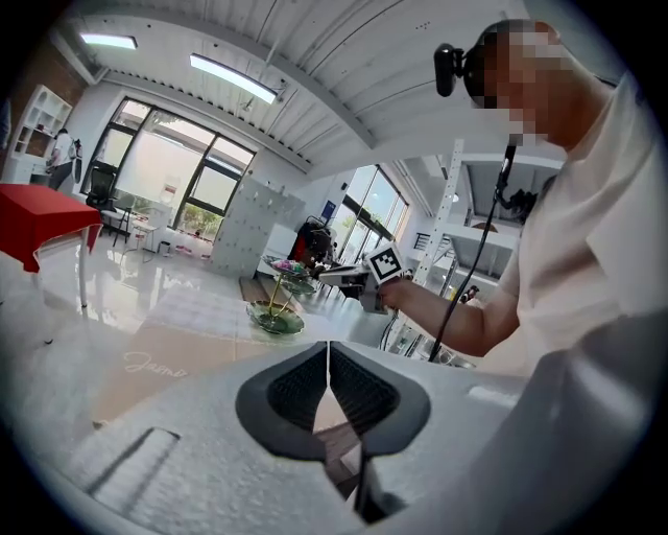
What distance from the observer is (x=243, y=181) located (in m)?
2.405

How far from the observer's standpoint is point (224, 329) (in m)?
0.445

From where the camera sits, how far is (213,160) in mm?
2475

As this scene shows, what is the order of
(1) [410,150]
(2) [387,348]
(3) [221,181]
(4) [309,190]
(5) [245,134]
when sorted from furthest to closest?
1. (4) [309,190]
2. (3) [221,181]
3. (5) [245,134]
4. (1) [410,150]
5. (2) [387,348]

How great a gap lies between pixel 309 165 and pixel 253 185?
1429 mm

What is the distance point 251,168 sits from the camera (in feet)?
8.893

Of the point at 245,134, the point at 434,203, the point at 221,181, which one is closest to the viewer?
the point at 245,134

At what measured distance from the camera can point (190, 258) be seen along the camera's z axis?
7.937 ft

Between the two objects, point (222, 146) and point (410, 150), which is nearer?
point (410, 150)

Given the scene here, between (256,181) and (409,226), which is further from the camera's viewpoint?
(409,226)

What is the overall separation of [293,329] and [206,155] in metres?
3.890

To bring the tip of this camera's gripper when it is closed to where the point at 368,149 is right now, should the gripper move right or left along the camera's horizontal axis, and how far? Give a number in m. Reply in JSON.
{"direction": "right", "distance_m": 0.532}

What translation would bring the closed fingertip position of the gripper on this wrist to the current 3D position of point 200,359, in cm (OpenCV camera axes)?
(-32.7, 18.1, 17.9)

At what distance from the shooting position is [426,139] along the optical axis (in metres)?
1.323

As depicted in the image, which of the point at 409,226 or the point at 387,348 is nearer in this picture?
the point at 387,348

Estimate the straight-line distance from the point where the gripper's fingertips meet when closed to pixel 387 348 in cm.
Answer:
65.8

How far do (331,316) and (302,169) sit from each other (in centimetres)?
319.1

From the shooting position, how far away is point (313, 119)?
193.6 cm

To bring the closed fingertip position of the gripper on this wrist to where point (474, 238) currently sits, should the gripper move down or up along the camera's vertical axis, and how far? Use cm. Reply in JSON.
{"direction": "up", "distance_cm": 15.8}

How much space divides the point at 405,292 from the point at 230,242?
3.067m

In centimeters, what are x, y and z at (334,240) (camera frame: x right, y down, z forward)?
(10.6, -65.3, 419.4)

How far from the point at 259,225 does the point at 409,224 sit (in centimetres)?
564.7

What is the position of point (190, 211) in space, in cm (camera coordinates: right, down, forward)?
(-287.9, -110.4, 253.1)

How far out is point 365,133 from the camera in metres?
1.721

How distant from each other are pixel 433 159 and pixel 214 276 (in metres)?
6.335

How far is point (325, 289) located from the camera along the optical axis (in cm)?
416.0

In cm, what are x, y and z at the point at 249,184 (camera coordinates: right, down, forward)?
(-144.5, -145.2, 248.4)
